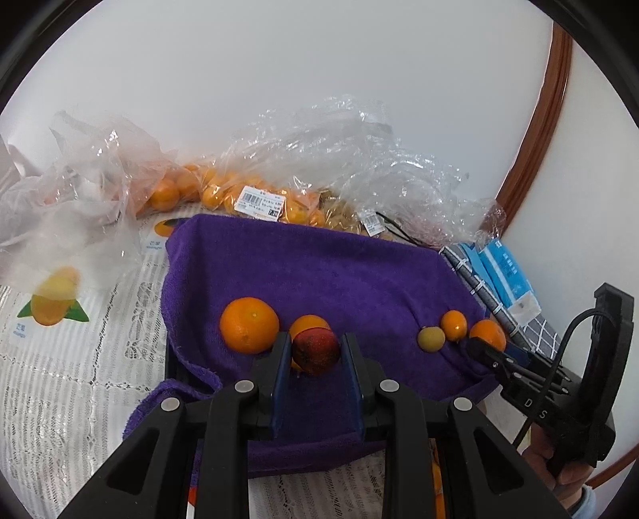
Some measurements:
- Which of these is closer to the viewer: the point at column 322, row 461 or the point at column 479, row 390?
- the point at column 322, row 461
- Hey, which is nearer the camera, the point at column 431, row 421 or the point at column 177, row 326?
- the point at column 431, row 421
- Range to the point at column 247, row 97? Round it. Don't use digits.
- twenty-seven centimetres
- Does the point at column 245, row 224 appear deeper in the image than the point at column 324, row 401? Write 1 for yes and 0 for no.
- 1
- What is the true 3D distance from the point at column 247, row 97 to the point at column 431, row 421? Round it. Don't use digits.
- thirty-nine centimetres
